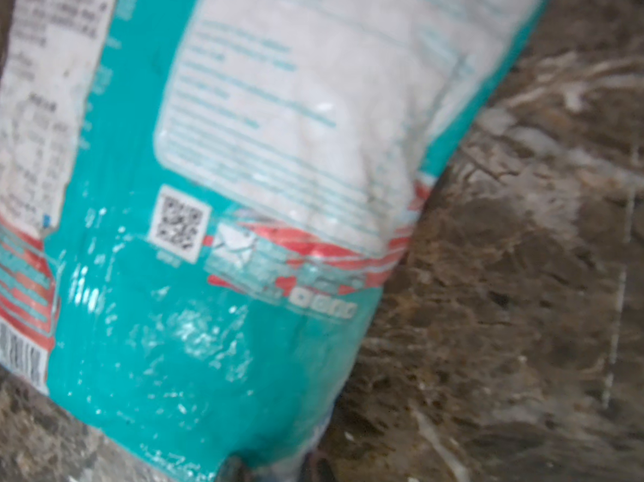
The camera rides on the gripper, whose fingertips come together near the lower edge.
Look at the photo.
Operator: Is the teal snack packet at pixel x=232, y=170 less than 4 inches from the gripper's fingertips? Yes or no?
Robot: yes
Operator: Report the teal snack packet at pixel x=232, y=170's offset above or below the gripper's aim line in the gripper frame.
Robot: up by 2.8 inches
